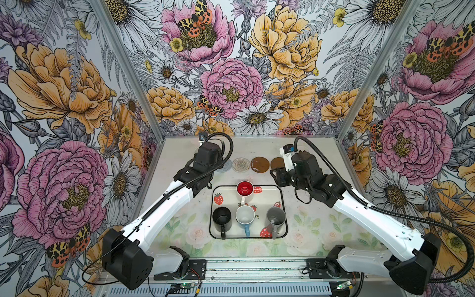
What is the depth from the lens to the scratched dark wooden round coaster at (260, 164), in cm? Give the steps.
Opposite edges: (253, 171), (266, 158)
Real span ~ 11.3 cm
Span in the image = sqrt((266 - 253)**2 + (171 - 158)**2) = 18 px
Focal length ~ 190 px
Depth = focal length * real span / span in the image = 190 * 11.3 / 18 = 119.3 cm
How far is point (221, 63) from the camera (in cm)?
92.8
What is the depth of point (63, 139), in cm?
59.4
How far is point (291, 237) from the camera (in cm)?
83.8
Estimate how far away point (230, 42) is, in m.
0.859
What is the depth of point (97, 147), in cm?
73.4
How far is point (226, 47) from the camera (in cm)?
87.3
